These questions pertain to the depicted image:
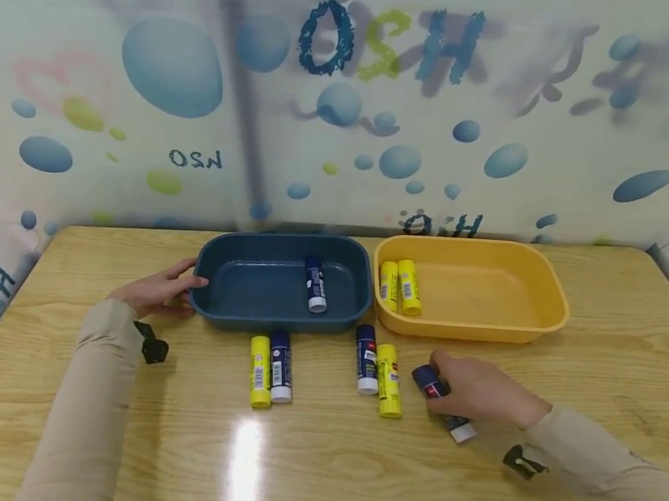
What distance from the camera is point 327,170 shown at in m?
0.608

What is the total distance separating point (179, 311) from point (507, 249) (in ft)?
1.627

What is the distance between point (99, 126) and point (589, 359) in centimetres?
74.7

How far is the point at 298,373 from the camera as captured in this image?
1.678 feet

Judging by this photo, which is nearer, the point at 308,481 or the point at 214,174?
the point at 308,481

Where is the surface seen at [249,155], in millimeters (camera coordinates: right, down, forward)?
(-123, -151, 564)

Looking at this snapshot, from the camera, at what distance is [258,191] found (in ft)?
2.043

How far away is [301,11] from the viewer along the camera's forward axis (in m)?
0.422

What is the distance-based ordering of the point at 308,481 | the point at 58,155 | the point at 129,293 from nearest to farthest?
the point at 308,481 → the point at 129,293 → the point at 58,155

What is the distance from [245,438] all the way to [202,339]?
0.159 meters

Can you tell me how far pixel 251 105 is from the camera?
500mm

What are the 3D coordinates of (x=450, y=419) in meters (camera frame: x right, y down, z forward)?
(0.132, 0.217, 0.470)

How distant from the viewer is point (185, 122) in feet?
1.704

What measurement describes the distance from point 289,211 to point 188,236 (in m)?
0.186

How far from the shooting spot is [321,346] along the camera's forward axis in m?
0.539

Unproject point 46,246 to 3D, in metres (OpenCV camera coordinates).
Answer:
(-0.481, -0.008, 0.619)

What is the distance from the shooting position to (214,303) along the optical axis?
1.855ft

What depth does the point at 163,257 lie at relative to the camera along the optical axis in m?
0.631

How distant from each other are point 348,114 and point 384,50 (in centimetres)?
9.2

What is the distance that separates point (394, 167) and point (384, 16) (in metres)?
0.216

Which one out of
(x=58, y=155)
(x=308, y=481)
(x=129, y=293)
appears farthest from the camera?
(x=58, y=155)

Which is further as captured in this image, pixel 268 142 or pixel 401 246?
pixel 401 246

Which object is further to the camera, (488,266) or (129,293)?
(488,266)
